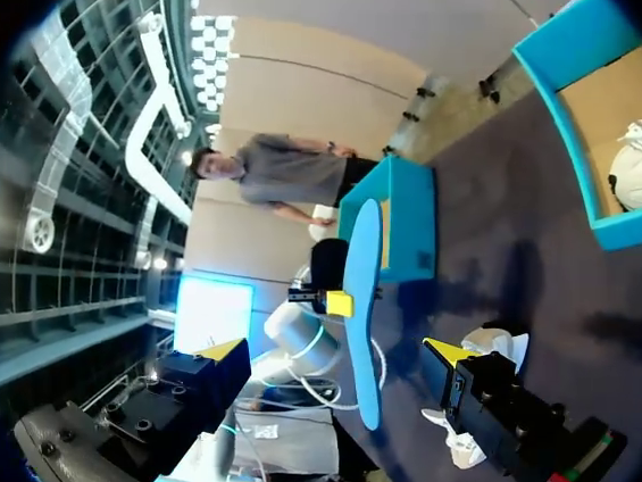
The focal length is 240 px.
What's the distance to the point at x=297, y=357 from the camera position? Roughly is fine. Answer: 47 centimetres
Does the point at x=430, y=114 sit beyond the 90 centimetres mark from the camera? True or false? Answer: true
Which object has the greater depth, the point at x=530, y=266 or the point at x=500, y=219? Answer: the point at x=500, y=219
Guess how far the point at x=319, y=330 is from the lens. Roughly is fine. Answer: 49 centimetres
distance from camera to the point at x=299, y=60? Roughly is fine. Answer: 162 centimetres
